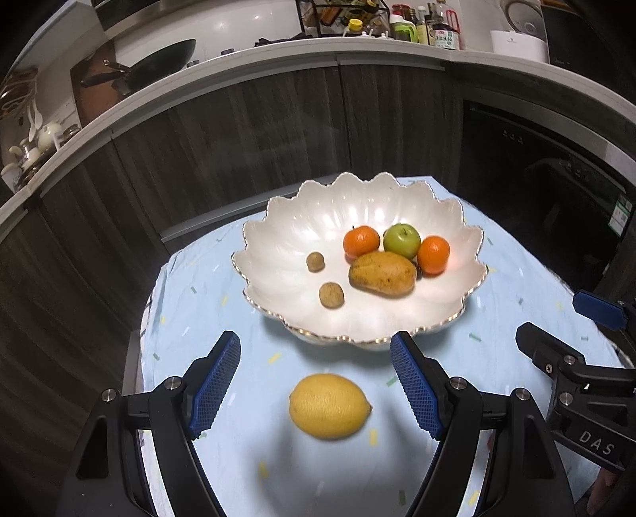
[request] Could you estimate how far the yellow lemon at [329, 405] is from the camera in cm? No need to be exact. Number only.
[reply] 15
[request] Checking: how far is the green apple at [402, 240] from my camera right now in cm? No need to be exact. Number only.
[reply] 27
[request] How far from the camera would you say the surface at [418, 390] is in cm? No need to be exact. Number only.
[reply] 8
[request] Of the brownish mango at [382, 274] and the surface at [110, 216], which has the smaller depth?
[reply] brownish mango at [382, 274]
